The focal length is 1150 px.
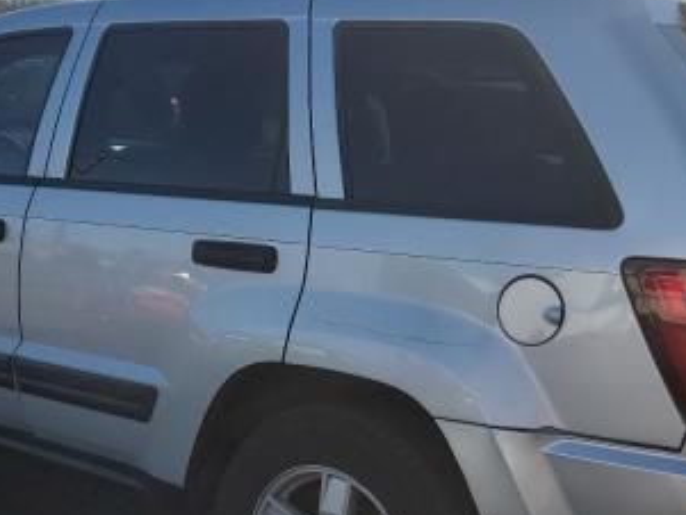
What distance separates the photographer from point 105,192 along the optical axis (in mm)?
3476

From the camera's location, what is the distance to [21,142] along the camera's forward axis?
3790 mm

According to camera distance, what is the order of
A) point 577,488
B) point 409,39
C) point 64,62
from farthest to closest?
1. point 64,62
2. point 409,39
3. point 577,488

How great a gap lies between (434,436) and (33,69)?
6.44ft

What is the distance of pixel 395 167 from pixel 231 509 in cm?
106

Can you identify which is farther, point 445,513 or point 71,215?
point 71,215

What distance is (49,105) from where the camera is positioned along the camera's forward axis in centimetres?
373

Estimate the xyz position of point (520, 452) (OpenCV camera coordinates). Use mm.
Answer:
(407, 446, 2620)

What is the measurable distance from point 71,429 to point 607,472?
71.1 inches

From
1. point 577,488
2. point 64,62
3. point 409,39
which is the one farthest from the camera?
point 64,62

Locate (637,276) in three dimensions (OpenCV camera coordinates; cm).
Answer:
(64, 4, 251)

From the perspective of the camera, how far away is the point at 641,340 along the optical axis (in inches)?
98.2

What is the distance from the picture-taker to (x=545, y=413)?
8.52 feet

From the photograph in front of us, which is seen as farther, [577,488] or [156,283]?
[156,283]

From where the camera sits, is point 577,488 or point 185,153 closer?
point 577,488

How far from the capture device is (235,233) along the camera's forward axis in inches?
123

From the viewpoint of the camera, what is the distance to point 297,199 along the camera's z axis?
3060 mm

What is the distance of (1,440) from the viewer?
388 cm

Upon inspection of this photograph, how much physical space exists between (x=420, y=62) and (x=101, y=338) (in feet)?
4.13

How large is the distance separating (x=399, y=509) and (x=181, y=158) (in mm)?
1243

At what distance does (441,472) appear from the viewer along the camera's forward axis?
2819 mm

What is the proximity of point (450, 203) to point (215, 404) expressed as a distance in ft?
2.96

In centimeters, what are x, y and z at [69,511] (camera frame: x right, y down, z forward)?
(-107, 99, 441)
